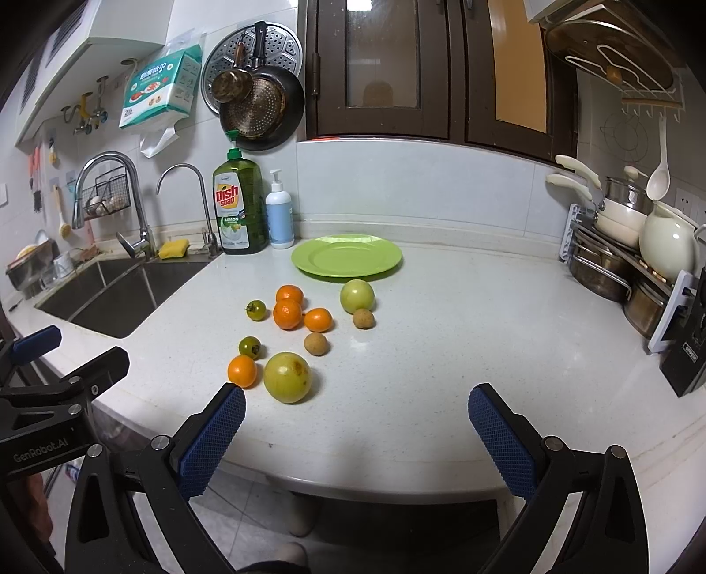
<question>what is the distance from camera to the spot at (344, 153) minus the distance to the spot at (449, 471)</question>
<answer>0.378 m.</answer>
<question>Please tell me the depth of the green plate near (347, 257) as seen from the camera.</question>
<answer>0.559 m.</answer>
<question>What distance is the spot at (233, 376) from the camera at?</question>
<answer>0.262 m.</answer>
